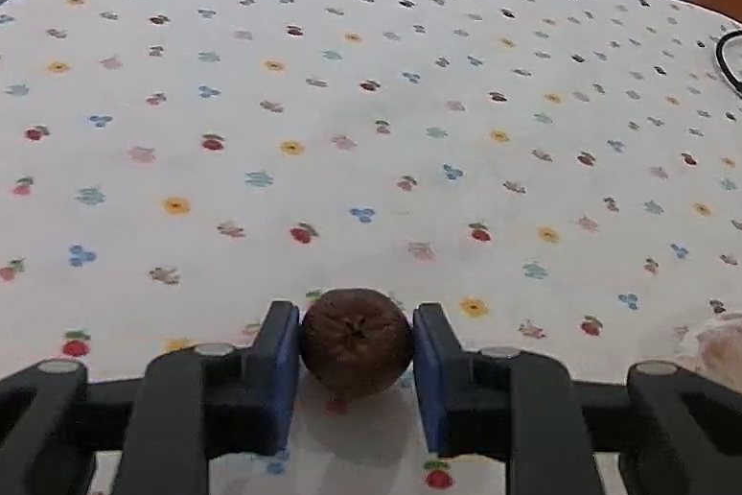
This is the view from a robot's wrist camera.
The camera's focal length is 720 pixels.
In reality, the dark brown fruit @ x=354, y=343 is 2.3 cm wide.
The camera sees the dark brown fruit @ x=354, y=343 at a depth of 13.5 cm.
